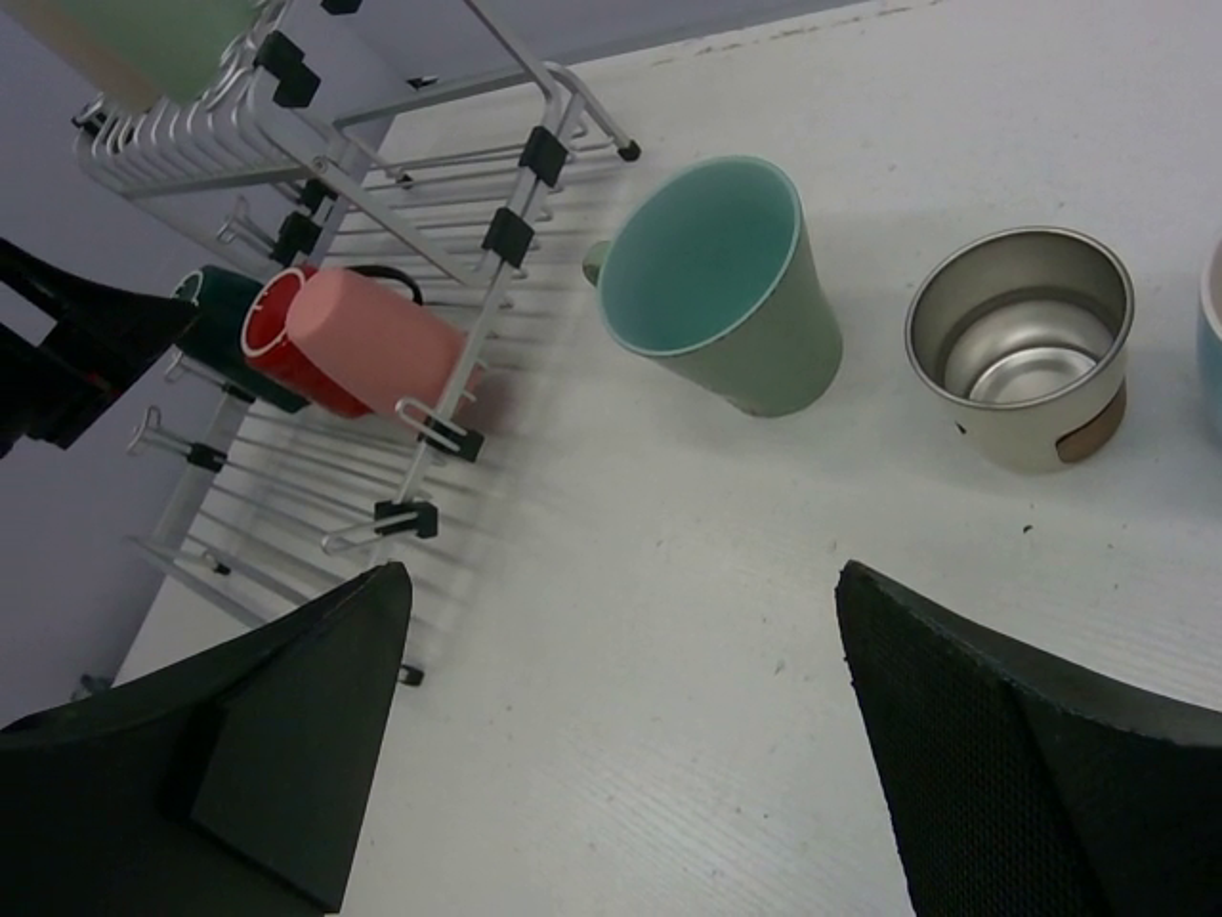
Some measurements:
**Question:** From the viewpoint of someone facing the lens, which side is the pink cup @ (388, 352) on when compared to the light blue mug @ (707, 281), left or right?
**Answer:** right

**Question:** If the image were flipped so that left becomes right, which side of the red cup @ (273, 354) would the light blue mug be on, right or left?
**Answer:** left

